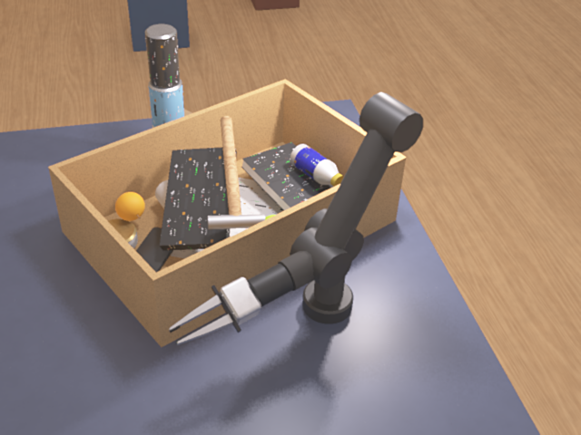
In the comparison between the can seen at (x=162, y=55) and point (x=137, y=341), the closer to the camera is point (x=137, y=341).
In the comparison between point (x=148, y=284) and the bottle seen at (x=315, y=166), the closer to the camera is point (x=148, y=284).
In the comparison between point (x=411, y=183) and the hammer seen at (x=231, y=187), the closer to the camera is the hammer seen at (x=231, y=187).
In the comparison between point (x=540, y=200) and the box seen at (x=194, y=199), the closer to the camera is the box seen at (x=194, y=199).
